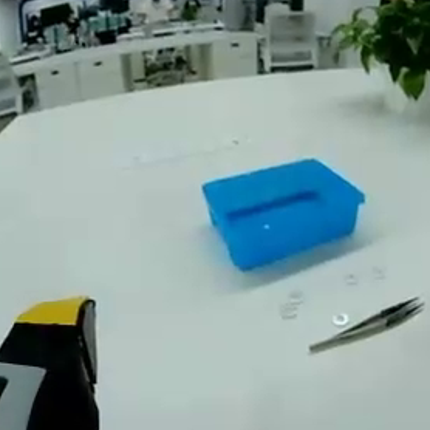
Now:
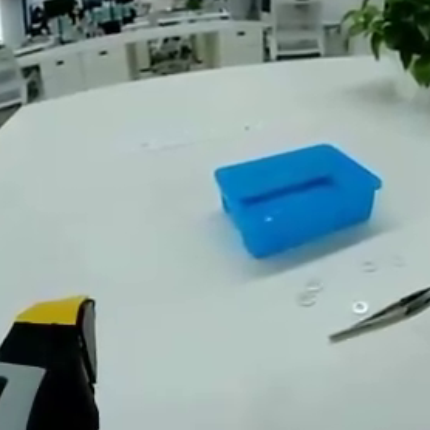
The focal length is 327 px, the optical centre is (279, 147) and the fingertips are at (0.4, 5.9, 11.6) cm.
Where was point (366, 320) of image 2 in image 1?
[346, 331]
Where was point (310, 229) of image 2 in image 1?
[294, 243]
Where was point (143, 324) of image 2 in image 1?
[134, 332]
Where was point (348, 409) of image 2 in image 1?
[330, 416]
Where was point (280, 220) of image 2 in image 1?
[266, 234]
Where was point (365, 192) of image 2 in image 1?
[349, 206]
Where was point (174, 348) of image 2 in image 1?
[163, 356]
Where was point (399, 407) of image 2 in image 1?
[381, 415]
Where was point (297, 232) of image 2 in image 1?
[283, 245]
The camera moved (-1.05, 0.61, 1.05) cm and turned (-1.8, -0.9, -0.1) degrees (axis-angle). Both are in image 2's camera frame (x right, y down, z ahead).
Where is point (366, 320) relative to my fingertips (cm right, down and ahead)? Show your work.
Same point in image 1: (346, 331)
Lens distortion: too large to triangulate
Estimated depth ≈ 25.5 cm
Right of the camera ≈ 7.8 cm
Down from the camera ≈ 15.3 cm
Offset = (right, down, depth) − fingertips = (7.8, 15.3, 25.5) − (0.4, 5.9, 11.6) = (7.4, 9.4, 13.9) cm
Between the fingers? no
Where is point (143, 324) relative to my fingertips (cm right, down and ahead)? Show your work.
Same point in image 1: (134, 332)
Lens distortion: too large to triangulate
Estimated depth ≈ 24.8 cm
Right of the camera ≈ -12.4 cm
Down from the camera ≈ 16.0 cm
Offset = (right, down, depth) − fingertips = (-12.4, 16.0, 24.8) − (0.4, 5.9, 11.6) = (-12.8, 10.1, 13.2) cm
Between the fingers? no
